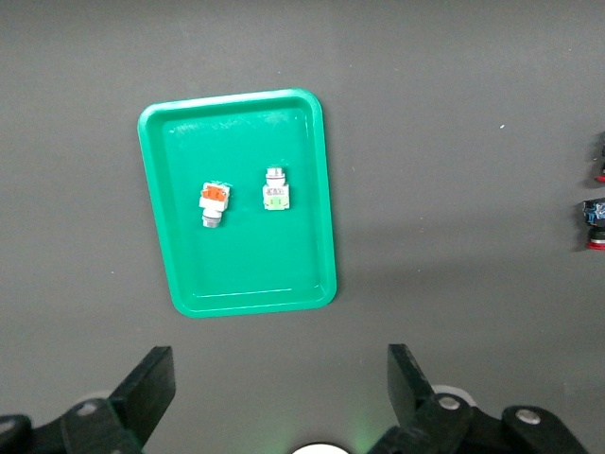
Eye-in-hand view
What's the distance from my viewpoint to the green-faced white button? Roughly is fine. Write numbers in words. twenty-one inches
Longest side of the orange-faced white switch — how long? Roughly is fine. Write numbers in words. three inches
Estimate the distance between the camera and the bright green tray. Roughly is fine. Write numbers in words. twenty-three inches
How far into the scene is the orange-faced white switch, counting from the camera? Roughly is fine. Write numbers in words. twenty-one inches
Would a ruler show the orange-faced white switch as wider than 4 inches? no
